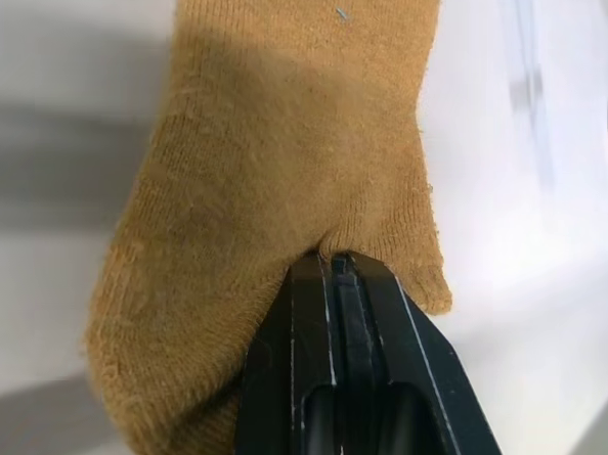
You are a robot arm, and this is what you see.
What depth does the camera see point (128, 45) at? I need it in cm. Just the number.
7.5
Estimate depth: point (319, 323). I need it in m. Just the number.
0.066
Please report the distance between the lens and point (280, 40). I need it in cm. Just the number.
8.7
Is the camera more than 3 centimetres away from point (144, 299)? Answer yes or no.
Yes
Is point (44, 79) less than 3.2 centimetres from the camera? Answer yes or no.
No
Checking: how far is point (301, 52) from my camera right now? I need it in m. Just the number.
0.091
